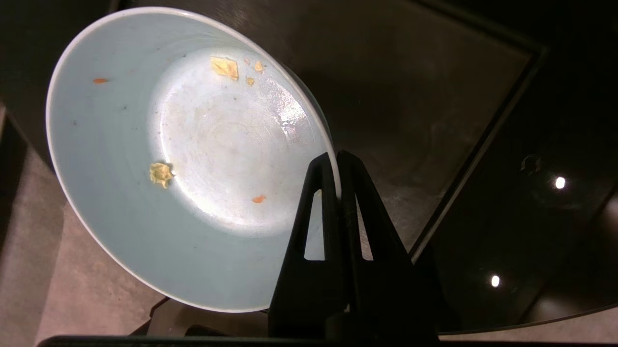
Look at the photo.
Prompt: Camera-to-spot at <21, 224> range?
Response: I'd say 109.3 centimeters.

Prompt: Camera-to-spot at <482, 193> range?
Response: I'd say 26.4 centimeters.

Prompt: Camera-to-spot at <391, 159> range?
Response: I'd say 27.2 centimeters.

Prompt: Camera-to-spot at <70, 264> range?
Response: I'd say 112.7 centimeters.

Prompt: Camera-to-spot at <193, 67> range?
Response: I'd say 15.2 centimeters.

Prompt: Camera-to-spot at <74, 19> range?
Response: I'd say 33.0 centimeters.

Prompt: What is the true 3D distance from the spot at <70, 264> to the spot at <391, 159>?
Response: I'd say 132.2 centimeters.

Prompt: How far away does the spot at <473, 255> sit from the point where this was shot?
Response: Approximately 27.0 centimeters.

